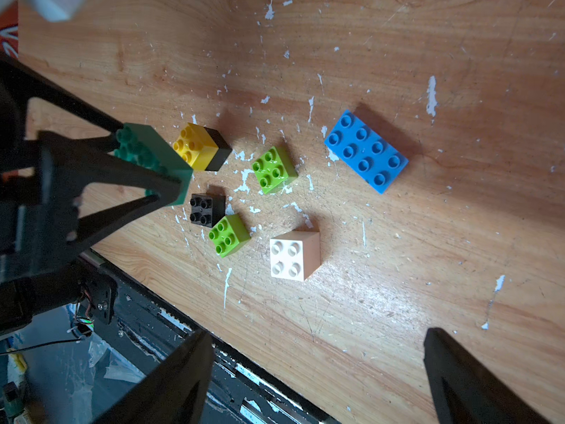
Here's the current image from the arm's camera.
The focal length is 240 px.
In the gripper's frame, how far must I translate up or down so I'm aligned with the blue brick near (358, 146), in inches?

1.7 in up.

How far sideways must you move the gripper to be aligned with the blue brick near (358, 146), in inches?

1.2 in to the right.

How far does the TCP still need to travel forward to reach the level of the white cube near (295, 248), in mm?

98 mm.

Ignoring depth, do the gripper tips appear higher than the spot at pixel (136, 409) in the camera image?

Yes.

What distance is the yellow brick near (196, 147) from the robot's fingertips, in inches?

8.3 in.

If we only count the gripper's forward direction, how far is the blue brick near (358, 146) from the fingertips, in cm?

12.7 cm.

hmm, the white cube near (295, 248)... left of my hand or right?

Left.

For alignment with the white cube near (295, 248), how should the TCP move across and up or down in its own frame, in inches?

0.8 in to the left and 1.1 in down.

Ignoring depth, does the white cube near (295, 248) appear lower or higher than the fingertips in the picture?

Higher.

